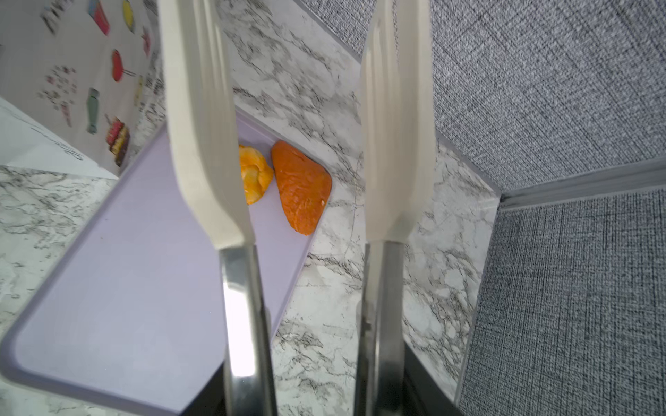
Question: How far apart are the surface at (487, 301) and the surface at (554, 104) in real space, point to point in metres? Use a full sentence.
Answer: The vector from the surface at (487, 301) to the surface at (554, 104) has a length of 0.418 m.

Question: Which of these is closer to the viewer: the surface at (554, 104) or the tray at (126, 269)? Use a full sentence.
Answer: Checking the surface at (554, 104) against the tray at (126, 269), the one with less depth is the tray at (126, 269).

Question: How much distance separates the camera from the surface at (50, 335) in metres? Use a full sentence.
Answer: Relative to the camera, the surface at (50, 335) sits at a depth of 0.256 m.

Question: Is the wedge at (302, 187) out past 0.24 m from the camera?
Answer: Yes.

